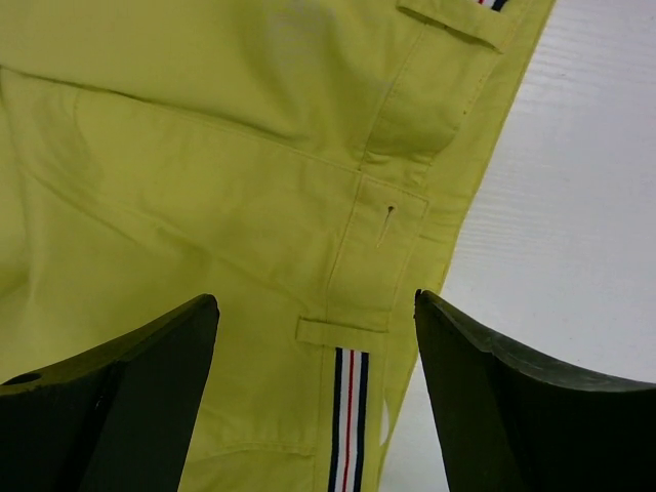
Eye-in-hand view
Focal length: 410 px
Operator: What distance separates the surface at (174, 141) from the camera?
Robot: From the viewpoint of this photo, the surface at (174, 141) is 0.199 m away.
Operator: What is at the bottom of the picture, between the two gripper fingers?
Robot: A navy, white and red striped band
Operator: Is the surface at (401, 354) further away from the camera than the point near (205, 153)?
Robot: Yep.
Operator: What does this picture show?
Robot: Two dark gripper fingers are over a yellow piece of fabric, probably a garment, with stitched seams and striped trim, lying on a white surface.
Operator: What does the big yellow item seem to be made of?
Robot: Woven fabric
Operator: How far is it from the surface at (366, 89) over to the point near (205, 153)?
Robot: The Euclidean distance from the surface at (366, 89) to the point near (205, 153) measures 0.086 m.
